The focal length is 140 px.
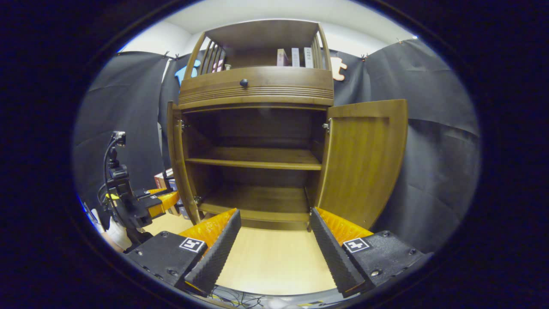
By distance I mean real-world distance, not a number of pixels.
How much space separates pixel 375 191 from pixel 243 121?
2.444 feet

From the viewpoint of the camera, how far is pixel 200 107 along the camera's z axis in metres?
0.40

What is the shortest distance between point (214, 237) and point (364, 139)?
29.4cm

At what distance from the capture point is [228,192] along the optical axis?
745mm

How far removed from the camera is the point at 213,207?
0.58 m

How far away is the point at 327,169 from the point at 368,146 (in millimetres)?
199

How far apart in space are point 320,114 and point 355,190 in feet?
1.21

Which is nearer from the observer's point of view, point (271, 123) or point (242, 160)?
point (242, 160)

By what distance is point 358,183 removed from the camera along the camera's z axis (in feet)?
0.82

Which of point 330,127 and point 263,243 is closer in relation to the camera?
point 330,127

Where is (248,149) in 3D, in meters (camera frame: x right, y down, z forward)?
(-0.136, -0.051, 0.678)

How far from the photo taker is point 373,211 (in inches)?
7.35

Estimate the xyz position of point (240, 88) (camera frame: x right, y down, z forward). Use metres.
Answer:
(-0.113, -0.256, 0.378)

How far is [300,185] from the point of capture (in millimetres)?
845

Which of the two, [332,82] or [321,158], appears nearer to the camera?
[332,82]

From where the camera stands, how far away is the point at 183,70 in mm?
755

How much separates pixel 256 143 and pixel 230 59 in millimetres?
706

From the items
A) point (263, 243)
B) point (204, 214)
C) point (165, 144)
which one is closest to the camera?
point (263, 243)

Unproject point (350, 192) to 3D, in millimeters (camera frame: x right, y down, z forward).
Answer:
(177, 91, 280)

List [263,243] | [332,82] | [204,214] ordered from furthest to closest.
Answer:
[204,214] > [263,243] > [332,82]

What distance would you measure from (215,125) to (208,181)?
37.8 centimetres

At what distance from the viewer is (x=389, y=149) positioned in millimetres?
164

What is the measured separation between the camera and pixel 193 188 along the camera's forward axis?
53.7cm
